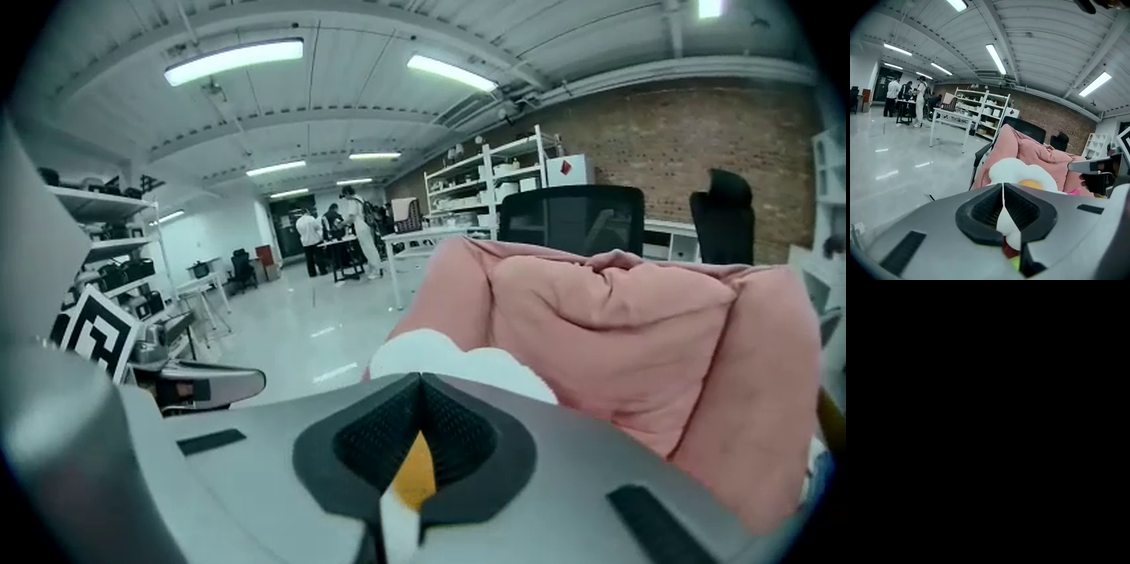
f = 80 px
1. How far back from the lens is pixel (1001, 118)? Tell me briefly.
The estimated depth of pixel (1001, 118) from the camera is 3.00 m.
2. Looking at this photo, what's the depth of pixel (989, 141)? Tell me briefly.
Pixel (989, 141) has a depth from the camera of 3.35 m.
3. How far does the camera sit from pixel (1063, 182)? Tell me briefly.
Pixel (1063, 182) has a depth from the camera of 0.34 m.
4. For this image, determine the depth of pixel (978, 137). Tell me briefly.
The distance between the lens and pixel (978, 137) is 3.32 m.
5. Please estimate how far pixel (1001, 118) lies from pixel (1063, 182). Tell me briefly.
The direct distance between pixel (1001, 118) and pixel (1063, 182) works out to 2.85 m.
